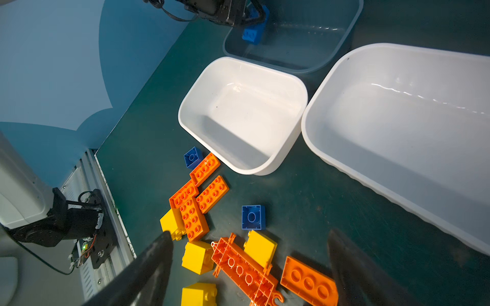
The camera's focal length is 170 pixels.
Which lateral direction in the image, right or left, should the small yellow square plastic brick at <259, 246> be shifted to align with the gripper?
left
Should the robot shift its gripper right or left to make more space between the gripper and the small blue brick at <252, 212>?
left
